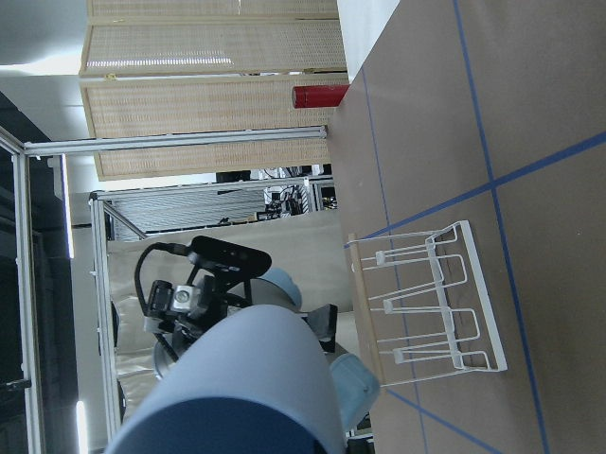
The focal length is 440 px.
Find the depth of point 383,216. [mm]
The depth is 1028 mm.
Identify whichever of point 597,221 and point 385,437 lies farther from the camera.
Point 385,437, by depth.
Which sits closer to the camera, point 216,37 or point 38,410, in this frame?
Point 38,410, I think.
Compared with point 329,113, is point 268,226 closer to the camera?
No.
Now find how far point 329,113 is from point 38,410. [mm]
Somewhere around 1216 mm.
